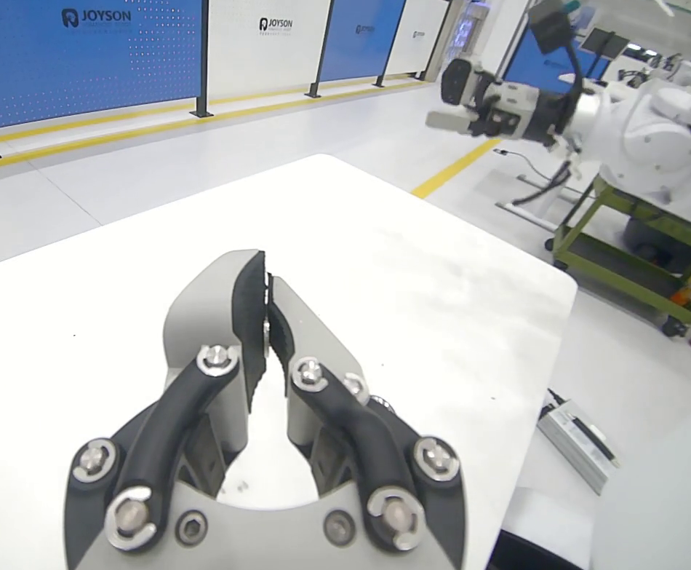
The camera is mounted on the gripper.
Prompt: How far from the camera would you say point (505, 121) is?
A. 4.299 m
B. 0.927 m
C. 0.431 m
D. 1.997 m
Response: C

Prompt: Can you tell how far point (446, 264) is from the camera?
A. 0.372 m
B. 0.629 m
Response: B

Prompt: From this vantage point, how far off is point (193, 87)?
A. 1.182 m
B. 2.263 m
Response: B

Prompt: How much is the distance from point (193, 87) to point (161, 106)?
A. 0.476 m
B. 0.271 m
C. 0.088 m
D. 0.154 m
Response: B

